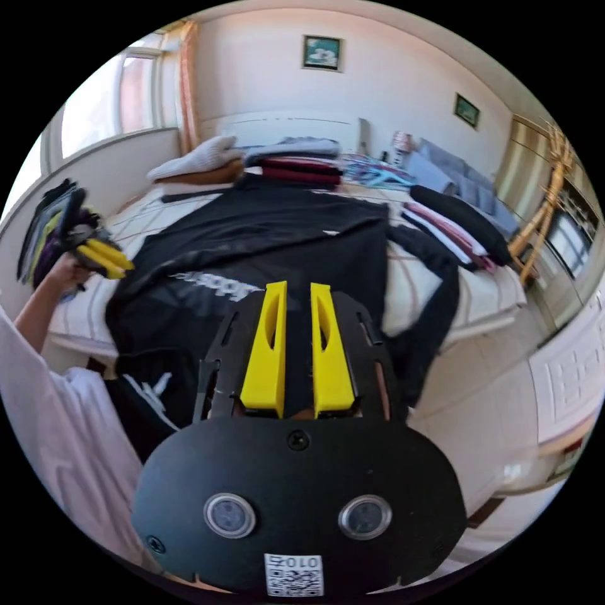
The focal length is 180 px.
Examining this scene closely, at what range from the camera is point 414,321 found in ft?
0.941

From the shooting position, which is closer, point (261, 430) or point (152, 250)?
point (261, 430)

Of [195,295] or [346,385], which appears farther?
[195,295]

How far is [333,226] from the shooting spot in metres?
0.348

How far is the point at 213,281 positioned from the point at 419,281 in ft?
1.210

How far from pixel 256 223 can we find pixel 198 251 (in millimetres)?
138

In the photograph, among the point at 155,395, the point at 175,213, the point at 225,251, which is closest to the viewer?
the point at 155,395

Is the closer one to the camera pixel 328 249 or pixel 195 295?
pixel 195 295

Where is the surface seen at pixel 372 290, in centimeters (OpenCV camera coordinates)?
(11.0, -2.8, 26.3)

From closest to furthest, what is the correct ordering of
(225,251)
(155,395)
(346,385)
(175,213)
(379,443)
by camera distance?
(379,443) < (346,385) < (155,395) < (225,251) < (175,213)

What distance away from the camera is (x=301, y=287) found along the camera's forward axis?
258 millimetres

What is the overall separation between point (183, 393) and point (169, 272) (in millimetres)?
213

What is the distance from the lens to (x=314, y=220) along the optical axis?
0.363 meters

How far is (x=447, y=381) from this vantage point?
69.2 cm

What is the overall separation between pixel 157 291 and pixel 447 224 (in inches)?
26.09

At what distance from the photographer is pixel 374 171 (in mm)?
729

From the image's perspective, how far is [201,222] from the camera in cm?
36.3

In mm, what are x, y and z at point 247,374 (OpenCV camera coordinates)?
(-22, 27, 67)

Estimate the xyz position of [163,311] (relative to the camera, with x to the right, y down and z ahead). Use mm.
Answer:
(-227, 4, 238)

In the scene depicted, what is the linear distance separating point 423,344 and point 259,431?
12.66 inches

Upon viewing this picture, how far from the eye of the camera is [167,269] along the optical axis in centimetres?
26.3

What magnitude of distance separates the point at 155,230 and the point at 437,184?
7.051 feet

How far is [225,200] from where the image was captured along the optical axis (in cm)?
44.7
